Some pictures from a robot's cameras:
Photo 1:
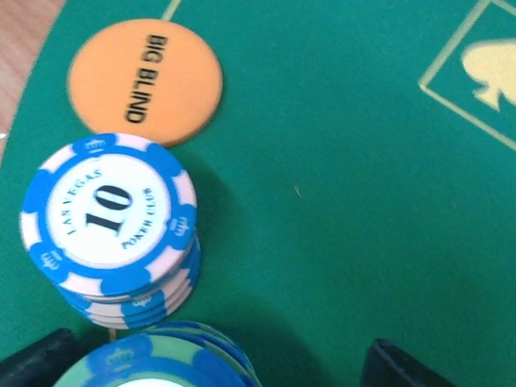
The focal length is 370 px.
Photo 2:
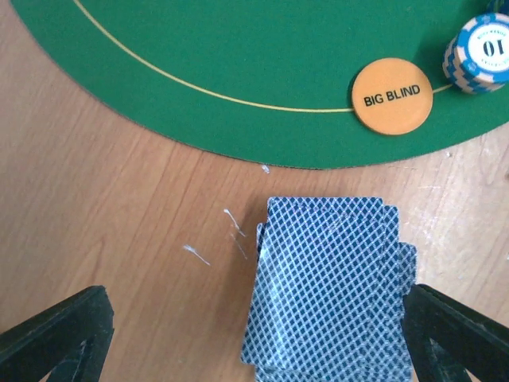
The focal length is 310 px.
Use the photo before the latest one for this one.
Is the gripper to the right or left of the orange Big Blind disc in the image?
right
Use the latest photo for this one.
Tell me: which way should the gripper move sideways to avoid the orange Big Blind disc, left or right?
left
